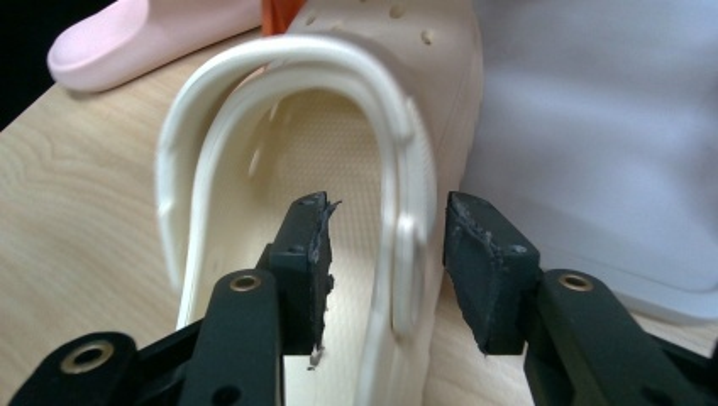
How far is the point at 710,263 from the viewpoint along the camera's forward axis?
14.1cm

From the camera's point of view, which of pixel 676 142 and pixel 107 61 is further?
pixel 107 61

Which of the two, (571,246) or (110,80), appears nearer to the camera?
(571,246)

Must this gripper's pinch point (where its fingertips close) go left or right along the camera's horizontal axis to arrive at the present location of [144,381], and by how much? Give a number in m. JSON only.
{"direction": "left", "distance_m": 0.044}

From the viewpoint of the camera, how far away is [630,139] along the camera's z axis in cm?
17.5

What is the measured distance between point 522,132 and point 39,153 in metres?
0.366

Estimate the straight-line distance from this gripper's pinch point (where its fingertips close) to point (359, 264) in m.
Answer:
0.076

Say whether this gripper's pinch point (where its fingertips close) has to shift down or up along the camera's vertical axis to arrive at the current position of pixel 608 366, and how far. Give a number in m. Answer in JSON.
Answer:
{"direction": "down", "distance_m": 0.016}

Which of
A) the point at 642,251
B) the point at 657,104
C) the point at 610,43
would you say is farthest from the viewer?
the point at 610,43

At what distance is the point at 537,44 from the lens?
22.0 cm

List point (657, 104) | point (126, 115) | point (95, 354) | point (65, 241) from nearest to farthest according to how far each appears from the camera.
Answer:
point (95, 354)
point (657, 104)
point (65, 241)
point (126, 115)

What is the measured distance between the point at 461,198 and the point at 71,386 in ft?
0.277

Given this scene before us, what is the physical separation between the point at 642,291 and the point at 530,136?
0.086m

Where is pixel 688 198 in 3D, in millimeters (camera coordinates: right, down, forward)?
(140, -2, 155)

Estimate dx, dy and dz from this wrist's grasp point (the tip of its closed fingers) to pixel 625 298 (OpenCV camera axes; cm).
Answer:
(9.8, 3.2, 3.3)

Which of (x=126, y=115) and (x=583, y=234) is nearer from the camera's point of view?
(x=583, y=234)

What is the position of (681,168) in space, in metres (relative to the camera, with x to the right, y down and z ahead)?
(0.144, -0.015, 0.162)

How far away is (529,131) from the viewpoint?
0.191 m

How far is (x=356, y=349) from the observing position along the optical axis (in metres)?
0.168

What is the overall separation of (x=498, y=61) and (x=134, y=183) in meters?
0.254

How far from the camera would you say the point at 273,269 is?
73 millimetres

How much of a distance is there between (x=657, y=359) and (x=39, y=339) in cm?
28.4

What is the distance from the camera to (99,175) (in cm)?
27.1

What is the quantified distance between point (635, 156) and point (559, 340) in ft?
0.500

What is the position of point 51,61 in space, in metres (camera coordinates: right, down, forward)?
(-0.266, -0.122, 0.317)

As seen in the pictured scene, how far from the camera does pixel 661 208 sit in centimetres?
15.6

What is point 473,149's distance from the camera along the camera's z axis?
194 millimetres
